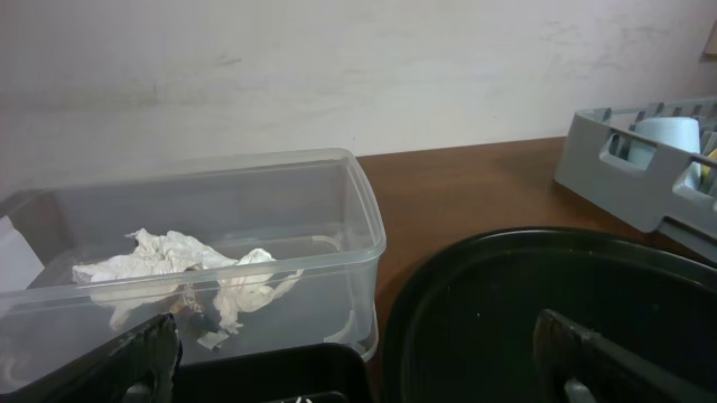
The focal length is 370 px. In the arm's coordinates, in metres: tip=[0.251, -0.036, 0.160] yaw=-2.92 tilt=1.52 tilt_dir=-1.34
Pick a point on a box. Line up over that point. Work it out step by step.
Box: pixel (285, 202)
Spot straight below the gripper: below the image
Error right in the image: about -0.085 m
Error up in the image: about 0.287 m
Image right, in the arm's axes = (cos(yaw), sin(yaw)) = (cos(-2.92), sin(-2.92)) = (-0.976, -0.220)
Image up, in the arm's axes = (-sin(yaw), cos(yaw)) = (0.220, -0.976)
Move = error right * image right + error up * image up = -0.085 * (-0.976, -0.220) + 0.287 * (0.220, -0.976) = (0.146, -0.261) m
Target = tip + move = (0.251, -0.036) + (0.146, -0.261) = (0.397, -0.297) m
Length of the move = sqrt(0.146^2 + (-0.261)^2) = 0.299 m
Lined up already (within 0.02 m)? 0.299 >= 0.02, so no
